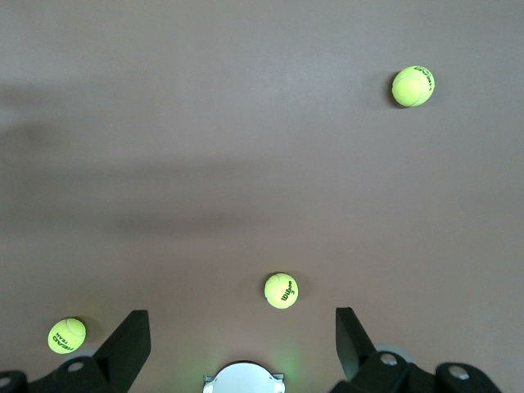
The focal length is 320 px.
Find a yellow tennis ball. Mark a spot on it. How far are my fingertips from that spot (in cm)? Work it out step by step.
Where the fingertips would meet: pixel (243, 313), depth ≈ 16.4 cm
Yellow tennis ball: pixel (413, 83), depth ≈ 52.5 cm
Forward = object depth − fingertip depth = 52.5 − 16.4 = 36.1 cm
Right of the fingertips ≈ 26.1 cm
Down from the fingertips ≈ -25.0 cm
Total distance = √(forward² + right² + down²) = √(36.1² + 26.1² + (-25.0)²) = 51.1 cm
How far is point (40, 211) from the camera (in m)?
0.63
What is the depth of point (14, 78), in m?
0.56
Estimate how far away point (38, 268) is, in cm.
66.1
